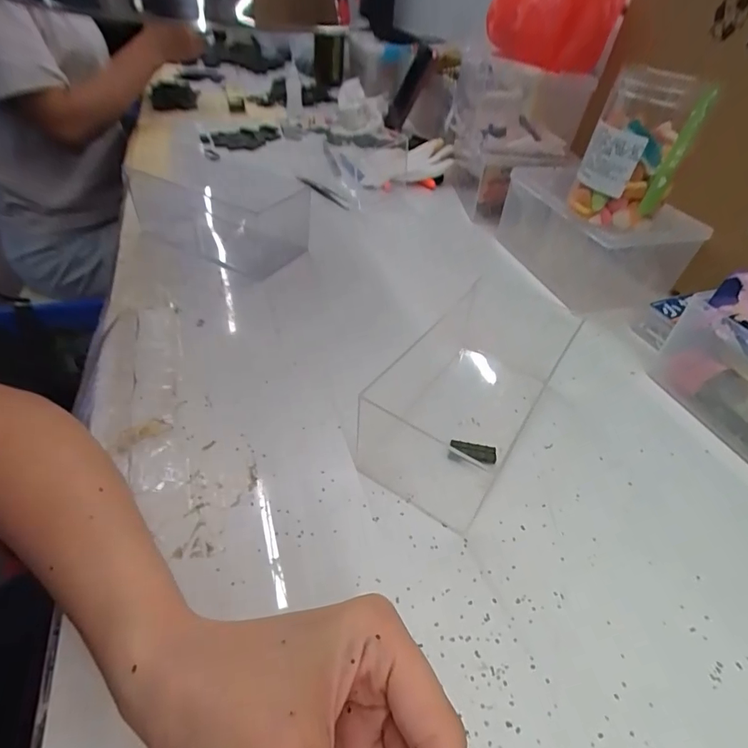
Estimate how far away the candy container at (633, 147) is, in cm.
41.1
